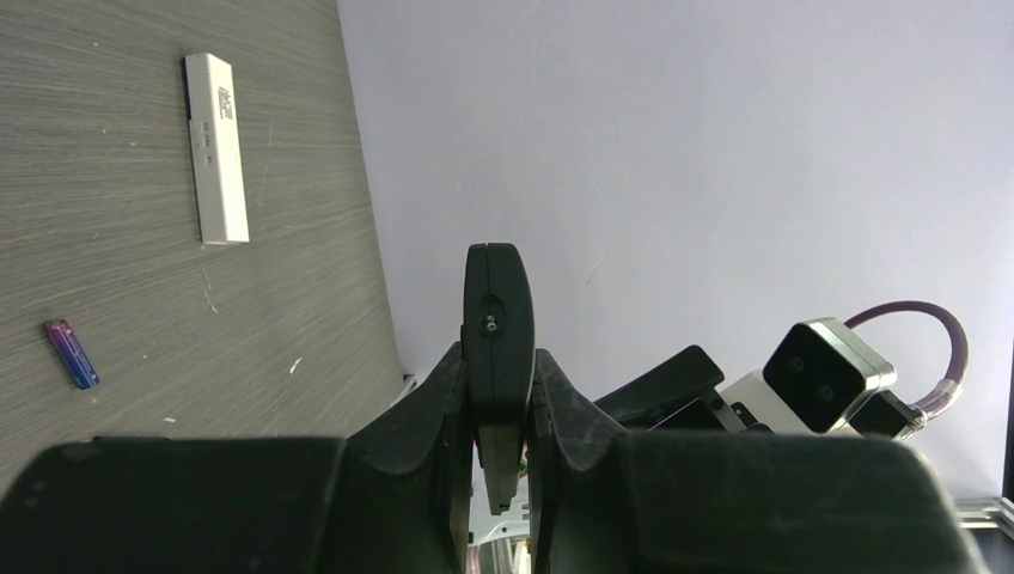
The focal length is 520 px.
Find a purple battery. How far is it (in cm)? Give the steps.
Pixel: (57, 328)
Edge pixels: (53, 321), (90, 386)
Size in the image = sqrt((90 - 53)**2 + (386 - 321)**2) = 75 px
Actual size ~ 4.4 cm
Distance = focal length * actual size / size in the image = 520 * 4.4 / 75 = 30.5 cm
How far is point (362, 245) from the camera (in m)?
0.738
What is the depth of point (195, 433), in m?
0.392
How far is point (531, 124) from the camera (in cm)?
75.8
